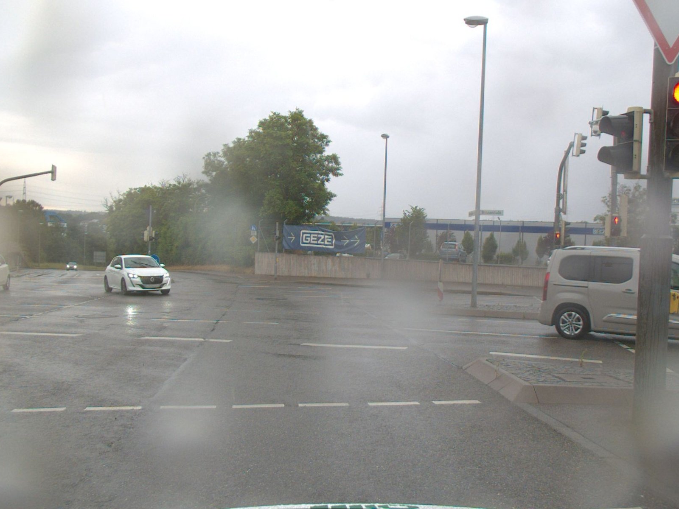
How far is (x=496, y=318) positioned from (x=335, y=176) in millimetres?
34142

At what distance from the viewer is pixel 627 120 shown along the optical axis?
634 cm

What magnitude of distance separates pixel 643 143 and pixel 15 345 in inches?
386

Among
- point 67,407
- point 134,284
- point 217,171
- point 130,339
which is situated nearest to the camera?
point 67,407

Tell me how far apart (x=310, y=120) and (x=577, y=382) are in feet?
145

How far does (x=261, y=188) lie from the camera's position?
5010 centimetres

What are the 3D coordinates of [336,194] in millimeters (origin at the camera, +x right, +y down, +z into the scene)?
(-242, -4060, 48737)

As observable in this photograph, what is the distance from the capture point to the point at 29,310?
18.2 meters

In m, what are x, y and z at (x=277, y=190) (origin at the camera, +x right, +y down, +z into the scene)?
(-4.34, -4.27, 48.10)

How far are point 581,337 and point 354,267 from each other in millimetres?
27446

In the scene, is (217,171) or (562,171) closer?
(562,171)

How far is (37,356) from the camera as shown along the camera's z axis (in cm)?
1008

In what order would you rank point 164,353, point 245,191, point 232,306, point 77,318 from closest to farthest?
1. point 164,353
2. point 77,318
3. point 232,306
4. point 245,191

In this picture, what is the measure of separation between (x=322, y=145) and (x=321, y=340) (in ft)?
142

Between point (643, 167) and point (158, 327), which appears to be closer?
point (643, 167)

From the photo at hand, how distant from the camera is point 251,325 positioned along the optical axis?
1466 cm

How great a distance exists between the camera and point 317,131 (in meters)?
49.2

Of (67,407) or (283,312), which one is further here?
(283,312)

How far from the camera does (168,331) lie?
13562 millimetres

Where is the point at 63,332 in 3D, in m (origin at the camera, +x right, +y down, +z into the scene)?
(-5.32, 1.44, 13.12)

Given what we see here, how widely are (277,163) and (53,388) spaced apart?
40389 mm

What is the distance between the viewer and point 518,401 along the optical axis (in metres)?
7.34

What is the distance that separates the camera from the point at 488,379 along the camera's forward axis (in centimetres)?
834
